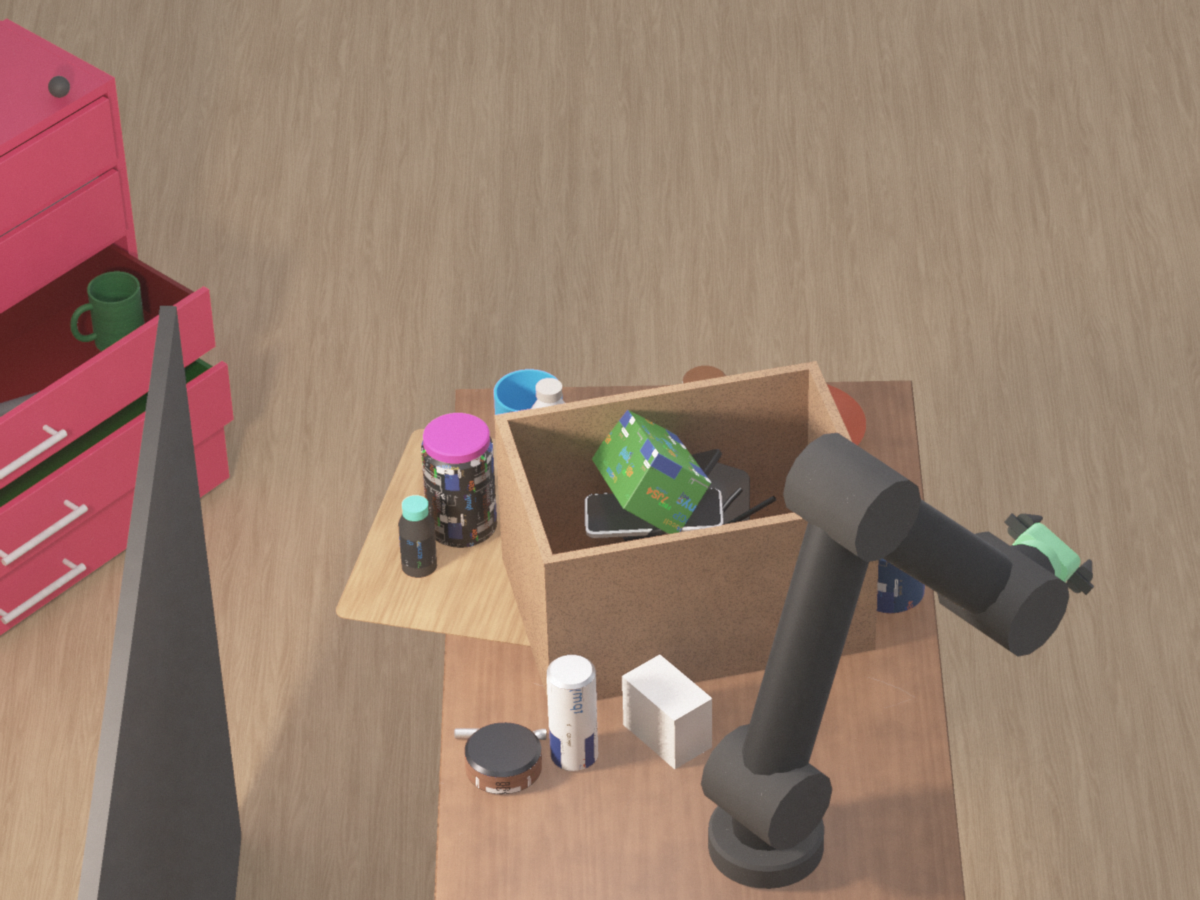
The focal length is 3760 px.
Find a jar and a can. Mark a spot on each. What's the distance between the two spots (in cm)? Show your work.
Jar: at (459, 479), depth ≈ 436.2 cm
Can: at (572, 713), depth ≈ 409.2 cm
Offset across the image ≈ 28.5 cm
Depth offset = 436.2 - 409.2 = 27.0 cm
Total distance = √(offset across the image² + depth offset²) = √(28.5² + 27.0²) = 39.3 cm
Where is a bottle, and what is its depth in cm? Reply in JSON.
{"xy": [417, 538], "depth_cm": 436.1}
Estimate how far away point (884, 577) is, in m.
4.295
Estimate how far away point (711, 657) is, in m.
4.237
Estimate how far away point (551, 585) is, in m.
4.110
